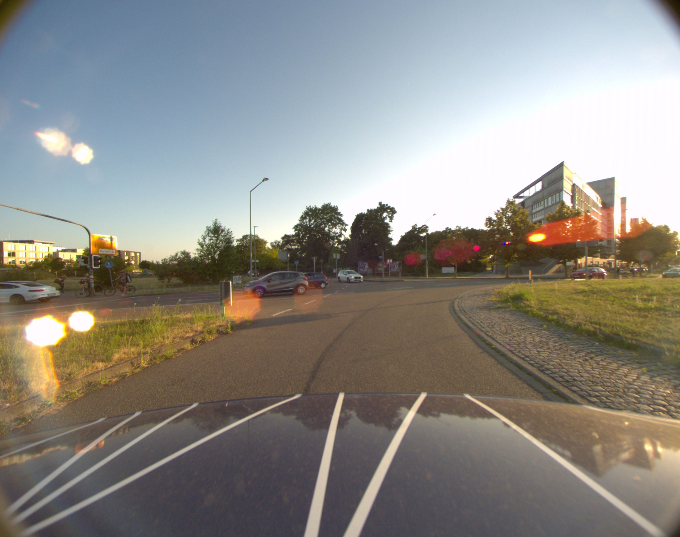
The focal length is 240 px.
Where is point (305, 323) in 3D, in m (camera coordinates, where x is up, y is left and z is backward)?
(-1.72, 1.07, -7.57)

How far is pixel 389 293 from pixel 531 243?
34013 millimetres

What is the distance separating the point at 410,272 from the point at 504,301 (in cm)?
4706

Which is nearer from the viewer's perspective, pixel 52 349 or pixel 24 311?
pixel 52 349

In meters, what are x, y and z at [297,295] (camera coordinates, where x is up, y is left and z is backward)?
(-1.82, 2.89, -16.42)

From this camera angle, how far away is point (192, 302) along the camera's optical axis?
14.1 metres

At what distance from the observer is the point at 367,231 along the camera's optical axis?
52464mm

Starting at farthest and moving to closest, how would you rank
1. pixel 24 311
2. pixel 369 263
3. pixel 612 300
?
pixel 369 263, pixel 24 311, pixel 612 300

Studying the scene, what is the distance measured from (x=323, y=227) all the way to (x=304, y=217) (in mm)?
6095

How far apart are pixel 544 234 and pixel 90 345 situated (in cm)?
5338

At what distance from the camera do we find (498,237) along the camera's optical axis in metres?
40.2

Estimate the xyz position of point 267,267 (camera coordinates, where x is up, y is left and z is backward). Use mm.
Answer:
(202, 23229, -78307)

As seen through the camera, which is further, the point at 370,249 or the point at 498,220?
the point at 370,249

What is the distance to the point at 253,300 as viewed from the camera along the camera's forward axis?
14402 mm

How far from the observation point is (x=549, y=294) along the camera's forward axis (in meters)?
11.0

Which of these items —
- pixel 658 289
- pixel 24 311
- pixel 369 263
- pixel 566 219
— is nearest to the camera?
pixel 658 289

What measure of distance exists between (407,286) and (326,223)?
165 feet

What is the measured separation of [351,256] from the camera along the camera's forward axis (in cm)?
5210

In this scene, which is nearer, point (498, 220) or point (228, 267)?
point (228, 267)

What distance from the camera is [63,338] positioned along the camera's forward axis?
5657 mm

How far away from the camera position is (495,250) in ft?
133

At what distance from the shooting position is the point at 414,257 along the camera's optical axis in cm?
5919

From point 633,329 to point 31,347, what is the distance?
12.2 m
